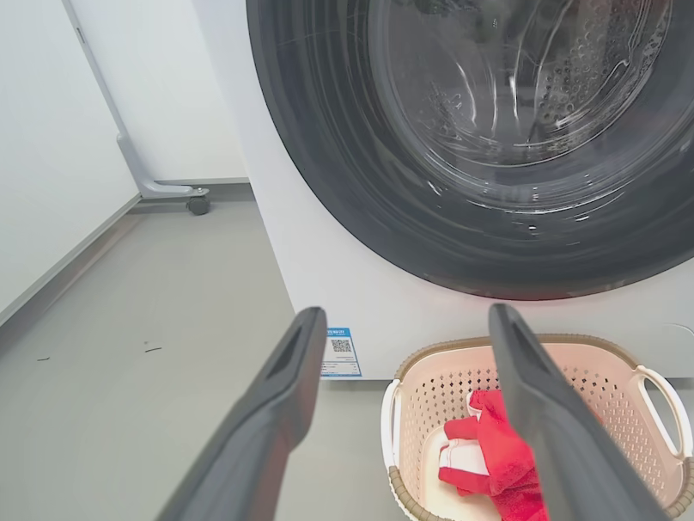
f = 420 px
point (155, 313) vs the glossy black washing machine door near (332, 156) depth delta - 18.7 inches
measured distance the glossy black washing machine door near (332, 156) to point (561, 308) - 12.5 inches
nearer to lens (point (369, 327) / point (435, 168)) - point (435, 168)
point (561, 308) distance from viewpoint - 18.6 inches
further back: point (219, 295) or point (690, 34) - point (219, 295)
point (532, 33) range from camera - 13.9 inches
